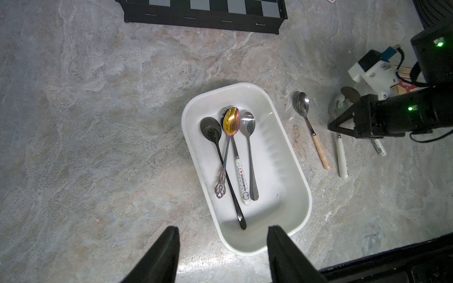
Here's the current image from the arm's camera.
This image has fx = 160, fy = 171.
### Operator check: the spoon seen at (x=210, y=126) left or right of TCP?
left

### Still short of the spoon seen at (x=210, y=126) after the jaws advance 49 cm straight ahead? True or false?
false

